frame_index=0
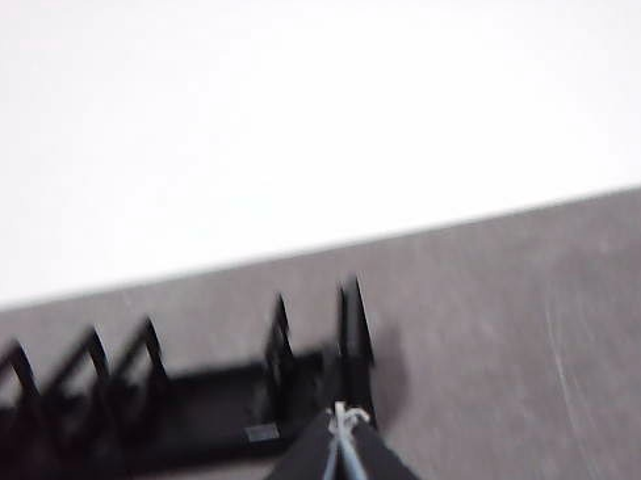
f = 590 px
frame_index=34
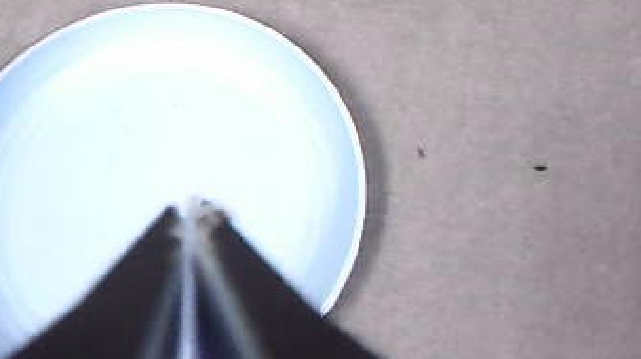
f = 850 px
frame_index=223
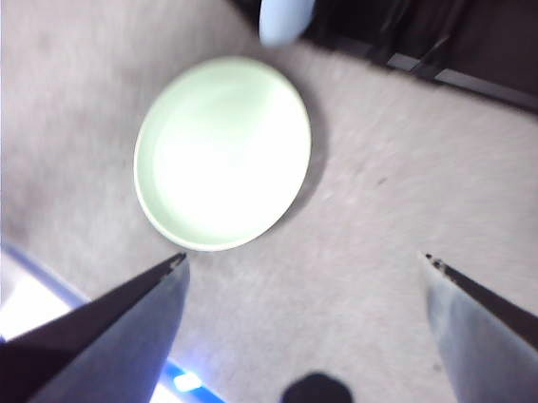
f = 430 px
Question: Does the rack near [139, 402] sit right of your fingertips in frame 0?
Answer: No.

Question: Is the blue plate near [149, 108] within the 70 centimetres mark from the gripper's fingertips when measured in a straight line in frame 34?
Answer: Yes.

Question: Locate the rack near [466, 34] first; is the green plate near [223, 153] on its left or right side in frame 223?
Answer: Left.

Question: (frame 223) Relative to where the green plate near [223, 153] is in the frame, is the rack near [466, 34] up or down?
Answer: Up.

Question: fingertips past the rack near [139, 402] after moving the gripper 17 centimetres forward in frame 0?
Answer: No.

